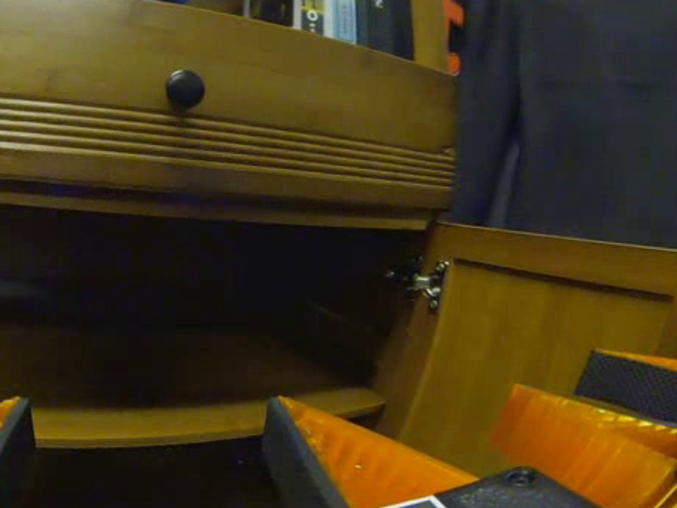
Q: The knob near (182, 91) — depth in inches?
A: The depth is 10.3 inches.
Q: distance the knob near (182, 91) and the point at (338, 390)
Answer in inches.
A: I'd say 14.8 inches.
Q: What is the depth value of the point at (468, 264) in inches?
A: 15.7 inches or so.
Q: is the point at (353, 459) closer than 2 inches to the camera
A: no
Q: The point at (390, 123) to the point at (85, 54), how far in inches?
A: Around 9.6 inches, point to point.
